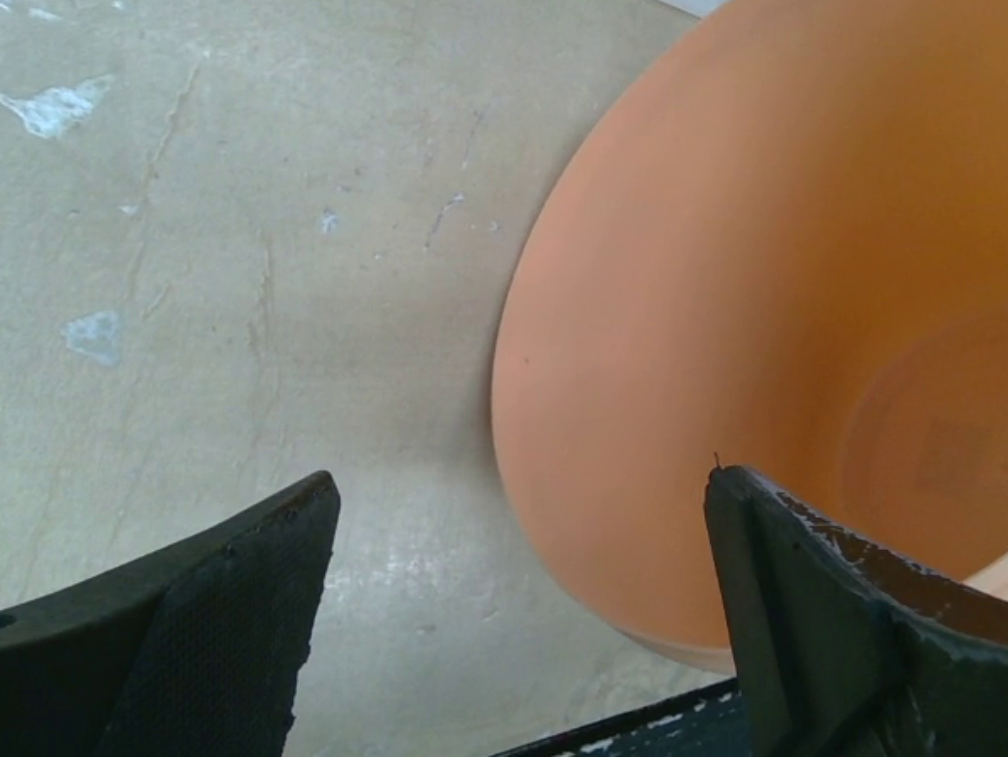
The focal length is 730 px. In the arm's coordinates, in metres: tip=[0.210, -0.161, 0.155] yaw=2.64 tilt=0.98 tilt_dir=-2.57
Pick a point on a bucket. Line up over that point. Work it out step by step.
Bucket: pixel (890, 284)
Going straight down, the gripper lands at: (316, 422)
Offset right in the image ≈ 0.202 m
Offset up in the image ≈ 0.055 m
Image right, in the arm's axes = (cos(yaw), sin(yaw)) = (cos(2.64), sin(2.64)) = (-0.877, 0.481)
Image up, in the arm's axes = (-sin(yaw), cos(yaw)) = (-0.481, -0.877)
Move = offset right × image right + offset up × image up = 0.202 × (-0.877, 0.481) + 0.055 × (-0.481, -0.877) = (-0.204, 0.049) m
New position = tip + move = (0.210, -0.161) + (-0.204, 0.049) = (0.006, -0.112) m
Distance to move = √((-0.204)² + 0.049²) = 0.210 m
Lined up already (within 0.02 m)? 0.210 ≥ 0.02, so no
